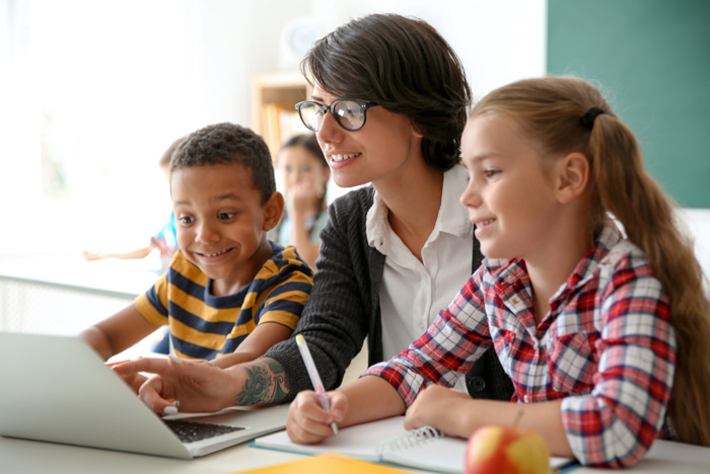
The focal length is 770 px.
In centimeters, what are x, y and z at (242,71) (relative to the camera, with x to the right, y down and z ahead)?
(-67, -100, 465)

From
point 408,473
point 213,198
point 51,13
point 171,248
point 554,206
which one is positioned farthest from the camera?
point 51,13

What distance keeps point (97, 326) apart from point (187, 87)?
10.4 ft

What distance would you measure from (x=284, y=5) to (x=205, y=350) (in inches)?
143

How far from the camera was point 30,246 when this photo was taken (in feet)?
12.7

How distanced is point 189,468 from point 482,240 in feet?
1.51

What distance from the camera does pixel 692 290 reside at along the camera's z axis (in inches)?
35.5

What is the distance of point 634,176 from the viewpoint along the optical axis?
958 mm

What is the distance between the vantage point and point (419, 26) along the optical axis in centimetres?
138

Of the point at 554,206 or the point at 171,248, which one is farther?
the point at 171,248

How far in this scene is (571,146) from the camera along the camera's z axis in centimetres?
99

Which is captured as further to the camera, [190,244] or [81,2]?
[81,2]

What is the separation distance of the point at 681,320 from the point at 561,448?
0.20 metres

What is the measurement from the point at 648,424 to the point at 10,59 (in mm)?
3775

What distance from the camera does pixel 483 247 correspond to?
40.1 inches

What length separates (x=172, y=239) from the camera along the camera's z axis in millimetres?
3031

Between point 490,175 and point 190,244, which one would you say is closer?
point 490,175

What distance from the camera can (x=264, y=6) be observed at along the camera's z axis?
4672mm

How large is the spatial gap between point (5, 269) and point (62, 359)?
9.84ft

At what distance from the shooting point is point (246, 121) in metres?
4.71

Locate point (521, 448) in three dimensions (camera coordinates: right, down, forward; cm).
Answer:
(14, 17, 63)

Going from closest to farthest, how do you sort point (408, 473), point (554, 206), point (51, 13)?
point (408, 473), point (554, 206), point (51, 13)

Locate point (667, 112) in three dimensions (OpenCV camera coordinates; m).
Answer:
(1.27, -0.50, 3.14)
